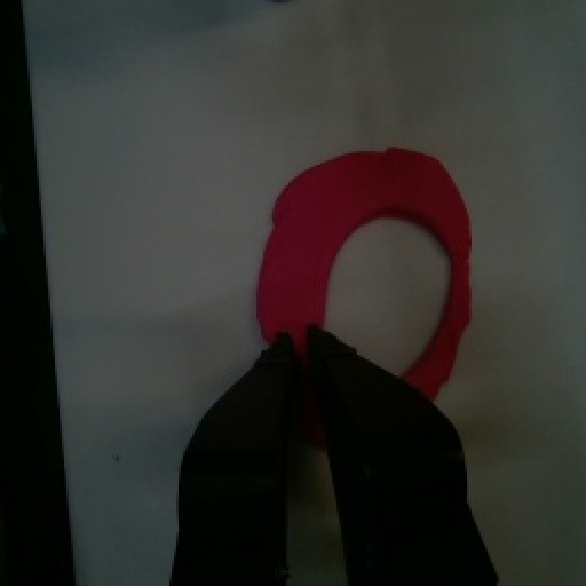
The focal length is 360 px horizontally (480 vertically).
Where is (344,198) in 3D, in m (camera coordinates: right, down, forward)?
(0.021, -0.029, 0.146)

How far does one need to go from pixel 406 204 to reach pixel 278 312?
6.1 cm

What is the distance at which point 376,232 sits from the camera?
0.147 meters

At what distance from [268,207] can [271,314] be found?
34mm

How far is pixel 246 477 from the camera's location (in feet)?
0.232

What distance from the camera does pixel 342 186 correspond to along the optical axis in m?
0.147

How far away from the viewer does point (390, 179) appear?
0.147 metres

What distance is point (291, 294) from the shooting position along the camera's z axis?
14.3 cm

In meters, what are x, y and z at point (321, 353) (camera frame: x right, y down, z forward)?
(0.010, 0.015, 0.123)

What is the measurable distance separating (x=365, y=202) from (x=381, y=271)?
0.072ft

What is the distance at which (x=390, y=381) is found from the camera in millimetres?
98

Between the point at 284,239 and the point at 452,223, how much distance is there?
0.224 feet

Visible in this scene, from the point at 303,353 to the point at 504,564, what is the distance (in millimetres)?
101

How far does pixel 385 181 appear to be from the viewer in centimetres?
14.7

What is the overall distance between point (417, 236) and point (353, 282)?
30mm

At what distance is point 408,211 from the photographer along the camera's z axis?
0.146 m

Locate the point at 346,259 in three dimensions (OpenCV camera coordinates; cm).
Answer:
(2.2, -1.0, 14.6)

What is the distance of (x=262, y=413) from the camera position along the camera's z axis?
8.8 centimetres
